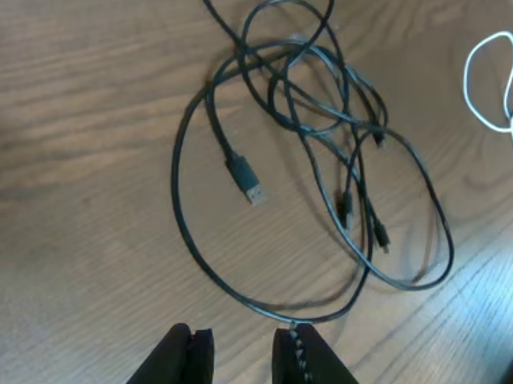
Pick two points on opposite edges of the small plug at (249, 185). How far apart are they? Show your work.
Actual size ~ 4.3 cm
Edges: (233, 158), (259, 202)
Size in pixels = sqrt((259 - 233)**2 + (202 - 158)**2) = 51 px
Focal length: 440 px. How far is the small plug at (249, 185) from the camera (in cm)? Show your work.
Distance = focal length * actual size / size in pixels = 440 * 4.3 / 51 = 37.1 cm
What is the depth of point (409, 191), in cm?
46.6
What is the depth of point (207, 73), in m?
0.381
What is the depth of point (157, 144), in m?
0.336
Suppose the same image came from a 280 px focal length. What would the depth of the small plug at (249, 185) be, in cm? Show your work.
Distance = focal length * actual size / size in pixels = 280 * 4.3 / 51 = 23.6 cm
